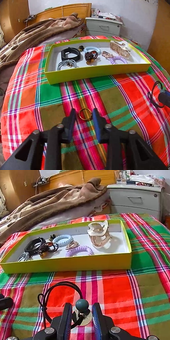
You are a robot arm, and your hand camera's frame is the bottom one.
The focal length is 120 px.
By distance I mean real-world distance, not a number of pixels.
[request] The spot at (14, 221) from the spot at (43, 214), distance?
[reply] I get 37.4 cm.
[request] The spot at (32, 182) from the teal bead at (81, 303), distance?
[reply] I get 228.7 cm.
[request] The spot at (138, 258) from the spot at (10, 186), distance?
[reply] I get 228.7 cm.
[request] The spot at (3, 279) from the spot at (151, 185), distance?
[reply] I get 101.3 cm.
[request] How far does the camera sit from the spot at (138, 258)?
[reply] Close to 21.3 cm.
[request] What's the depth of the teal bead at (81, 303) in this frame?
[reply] Estimated at 10.8 cm.
